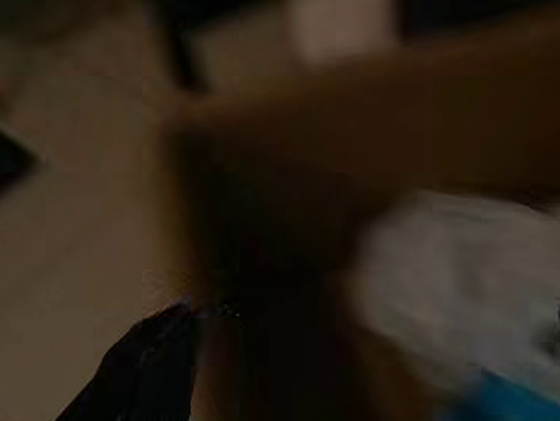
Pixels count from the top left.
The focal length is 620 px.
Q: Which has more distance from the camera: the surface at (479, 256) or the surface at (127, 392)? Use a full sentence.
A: When the surface at (127, 392) and the surface at (479, 256) are compared by camera distance, the farther is the surface at (479, 256).
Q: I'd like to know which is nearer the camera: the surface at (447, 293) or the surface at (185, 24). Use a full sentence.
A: Comparing the surface at (447, 293) and the surface at (185, 24), the smaller distance from the camera belongs to the surface at (447, 293).
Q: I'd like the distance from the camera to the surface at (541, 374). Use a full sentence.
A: The distance from the camera to the surface at (541, 374) is 12 inches.
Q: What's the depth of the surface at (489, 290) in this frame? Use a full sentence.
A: The range from the camera to the surface at (489, 290) is 14 inches.
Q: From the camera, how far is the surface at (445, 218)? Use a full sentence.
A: From where the picture was taken, the surface at (445, 218) is about 16 inches away.
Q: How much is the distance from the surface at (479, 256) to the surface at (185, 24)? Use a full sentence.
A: A string stretched from the surface at (479, 256) to the surface at (185, 24) would measure 10 inches.
